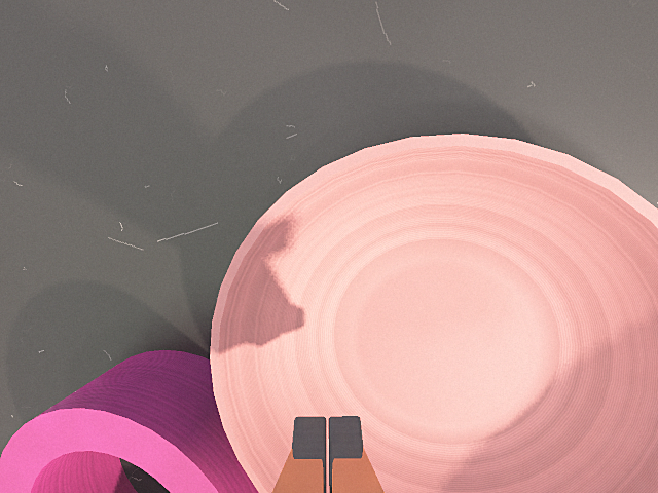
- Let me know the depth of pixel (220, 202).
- approximately 0.178 m
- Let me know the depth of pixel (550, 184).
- approximately 0.120 m
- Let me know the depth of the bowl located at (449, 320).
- approximately 0.160 m
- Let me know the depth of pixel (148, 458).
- approximately 0.151 m
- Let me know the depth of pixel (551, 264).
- approximately 0.143 m
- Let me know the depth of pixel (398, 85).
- approximately 0.152 m
